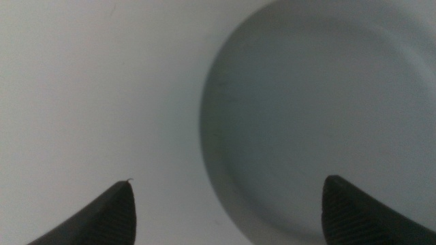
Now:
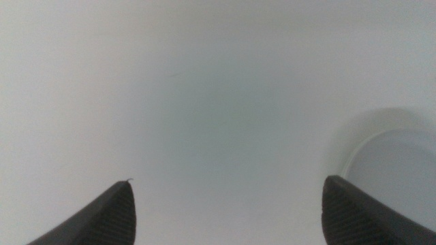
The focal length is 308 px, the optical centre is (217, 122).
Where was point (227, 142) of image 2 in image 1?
hidden
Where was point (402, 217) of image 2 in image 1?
on the gripper
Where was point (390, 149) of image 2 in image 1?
out of view
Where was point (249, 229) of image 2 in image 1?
out of view
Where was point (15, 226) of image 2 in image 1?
out of view
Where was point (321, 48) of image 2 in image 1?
out of view
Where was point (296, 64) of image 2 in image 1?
out of view
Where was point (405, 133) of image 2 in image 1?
out of view
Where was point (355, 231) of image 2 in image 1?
on the gripper
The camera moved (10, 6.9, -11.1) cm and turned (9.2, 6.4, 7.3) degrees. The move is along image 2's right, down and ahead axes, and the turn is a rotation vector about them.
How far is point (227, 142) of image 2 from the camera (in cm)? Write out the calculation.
In image 1: hidden, so can't triangulate
Depth by eye ≈ 33.7 cm
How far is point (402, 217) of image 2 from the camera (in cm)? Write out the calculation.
In image 1: it moves with the camera, so can't triangulate
Depth by eye ≈ 8.6 cm
